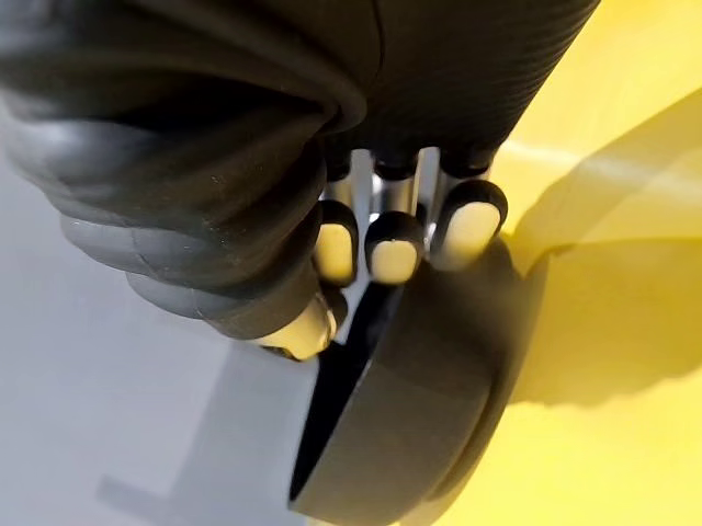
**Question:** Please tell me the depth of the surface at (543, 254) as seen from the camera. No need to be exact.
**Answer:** 188 millimeters

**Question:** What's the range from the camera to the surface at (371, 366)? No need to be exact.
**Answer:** 120 millimeters

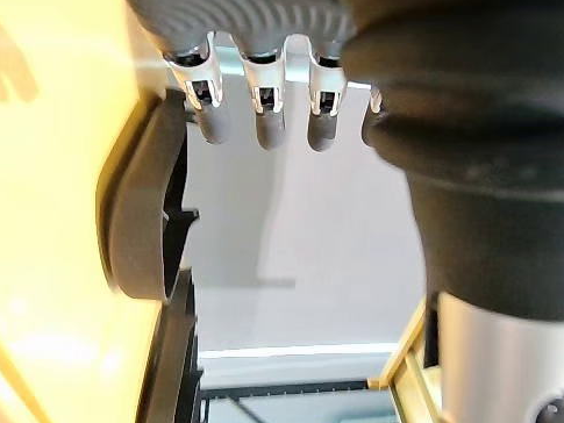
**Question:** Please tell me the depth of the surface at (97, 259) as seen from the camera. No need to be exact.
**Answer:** 266 millimeters

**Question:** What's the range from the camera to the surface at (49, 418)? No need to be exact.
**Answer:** 186 millimeters

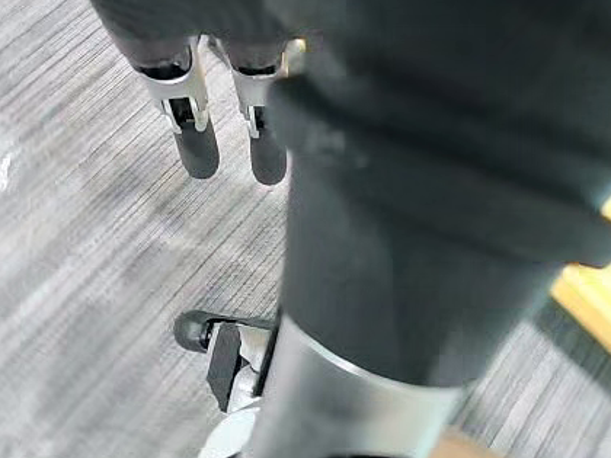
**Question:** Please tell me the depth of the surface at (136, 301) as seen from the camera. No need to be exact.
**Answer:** 552 millimeters

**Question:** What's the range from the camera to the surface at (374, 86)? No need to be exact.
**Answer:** 47 millimeters

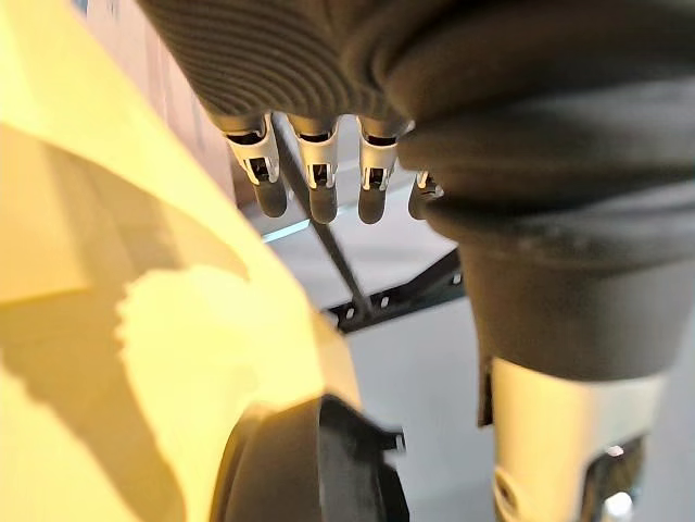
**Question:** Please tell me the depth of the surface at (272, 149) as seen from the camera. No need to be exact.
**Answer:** 142 millimeters

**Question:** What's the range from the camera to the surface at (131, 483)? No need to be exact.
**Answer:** 91 millimeters

